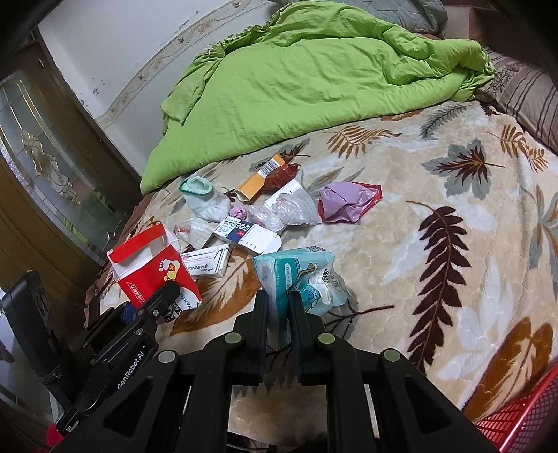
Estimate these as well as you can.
the depth at pixel (350, 300)?
A) 18.4 cm
B) 29.8 cm
Answer: A
hey which is further back, the teal tissue pack at (296, 279) or the leaf-print blanket at (453, 209)
A) the teal tissue pack
B) the leaf-print blanket
Answer: B
How far apart, point to point, are pixel (372, 337) and the leaf-print blanket at (453, 209)?
A) 9.3 cm
B) 17.4 cm
Answer: B
depth of pixel (445, 159)
A) 11.2 cm
B) 23.3 cm
Answer: B
Taking depth into account, what's the distance between the teal tissue pack at (296, 279) and pixel (170, 332)?
A) 103.8 cm
B) 217.0 cm
C) 49.6 cm
D) 23.7 cm
Answer: D
Work out how far pixel (165, 233) is from the camera's viewpoint.
A) 66.8 cm
B) 35.6 cm
C) 18.9 cm
Answer: C
